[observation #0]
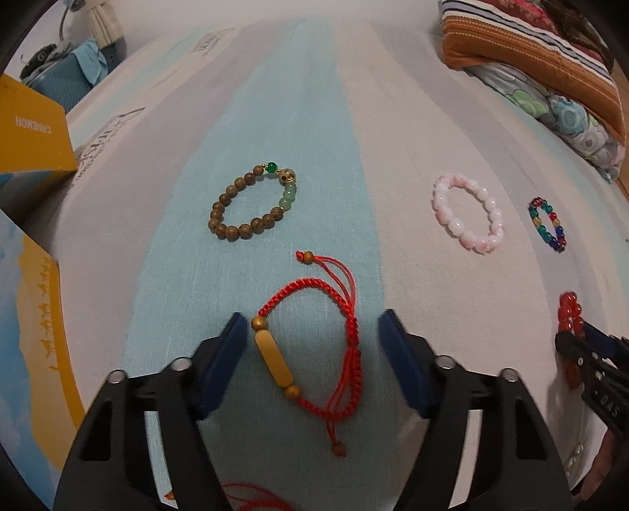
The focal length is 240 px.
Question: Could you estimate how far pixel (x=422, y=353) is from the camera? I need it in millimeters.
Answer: About 78 mm.

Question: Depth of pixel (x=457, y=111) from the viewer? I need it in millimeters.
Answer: About 269 mm.

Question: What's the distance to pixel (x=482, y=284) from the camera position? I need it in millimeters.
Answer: About 129 mm.

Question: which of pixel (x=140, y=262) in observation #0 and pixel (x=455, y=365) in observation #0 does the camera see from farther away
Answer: Pixel (x=140, y=262) in observation #0.

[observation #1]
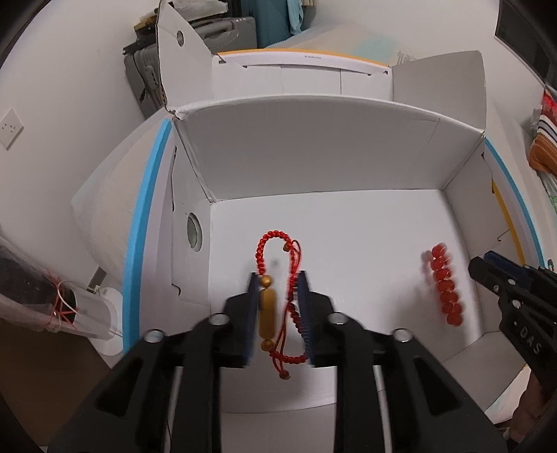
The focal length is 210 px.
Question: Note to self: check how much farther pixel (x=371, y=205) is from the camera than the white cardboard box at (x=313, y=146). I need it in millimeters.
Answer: About 56 mm.

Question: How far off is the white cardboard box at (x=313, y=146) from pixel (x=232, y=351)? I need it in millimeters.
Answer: About 168 mm.

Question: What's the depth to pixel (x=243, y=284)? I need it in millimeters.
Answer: About 195 mm.

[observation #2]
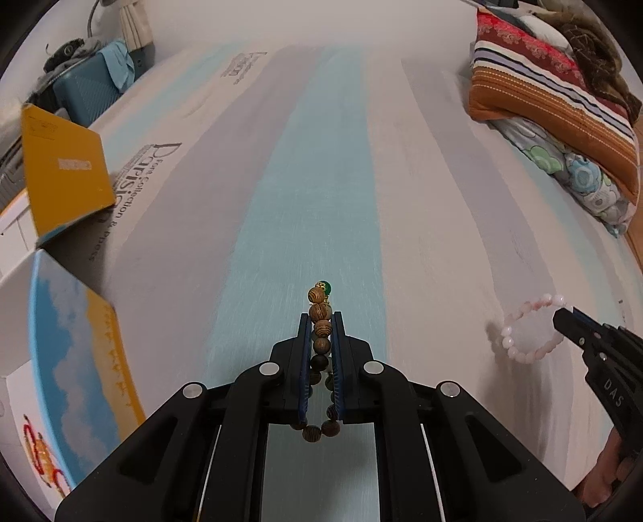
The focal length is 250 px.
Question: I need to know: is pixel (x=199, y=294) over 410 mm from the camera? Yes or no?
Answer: No.

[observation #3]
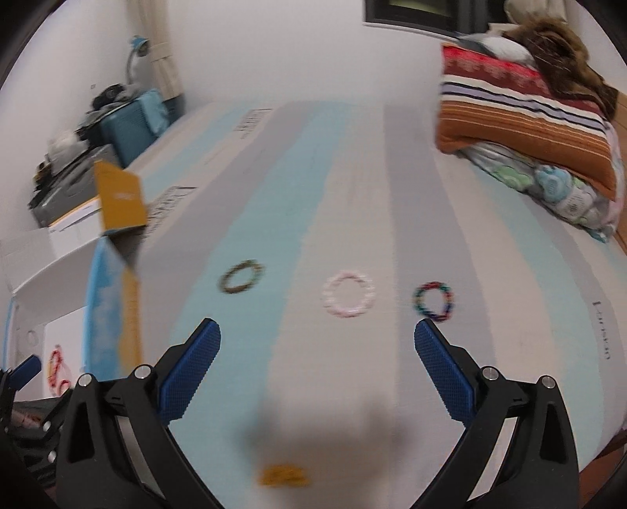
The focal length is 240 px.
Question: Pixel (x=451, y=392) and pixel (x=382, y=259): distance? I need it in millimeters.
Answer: About 311 mm.

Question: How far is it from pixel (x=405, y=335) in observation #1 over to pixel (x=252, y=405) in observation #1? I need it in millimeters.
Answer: About 160 mm.

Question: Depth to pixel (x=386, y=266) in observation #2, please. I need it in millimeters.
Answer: About 242 mm.

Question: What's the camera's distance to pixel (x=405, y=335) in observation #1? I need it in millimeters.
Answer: About 62 mm.

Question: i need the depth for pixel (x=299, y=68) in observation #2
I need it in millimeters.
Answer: About 561 mm.

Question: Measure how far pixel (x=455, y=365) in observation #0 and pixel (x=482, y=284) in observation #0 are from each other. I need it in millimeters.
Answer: About 89 mm.

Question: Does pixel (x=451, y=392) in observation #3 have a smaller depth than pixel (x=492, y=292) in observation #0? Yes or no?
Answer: Yes.

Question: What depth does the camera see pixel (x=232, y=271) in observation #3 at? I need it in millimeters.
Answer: About 358 mm.

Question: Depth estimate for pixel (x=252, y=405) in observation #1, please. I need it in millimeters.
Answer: About 143 mm.

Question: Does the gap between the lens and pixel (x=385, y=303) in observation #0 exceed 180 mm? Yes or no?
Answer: No.

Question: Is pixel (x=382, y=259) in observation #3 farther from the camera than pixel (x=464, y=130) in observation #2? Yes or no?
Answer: No.

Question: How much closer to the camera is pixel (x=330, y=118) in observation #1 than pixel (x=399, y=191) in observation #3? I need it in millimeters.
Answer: 363 mm.

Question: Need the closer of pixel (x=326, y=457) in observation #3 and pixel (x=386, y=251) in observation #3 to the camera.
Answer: Pixel (x=326, y=457) in observation #3.

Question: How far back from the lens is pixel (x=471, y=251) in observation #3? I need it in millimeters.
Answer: About 380 mm.

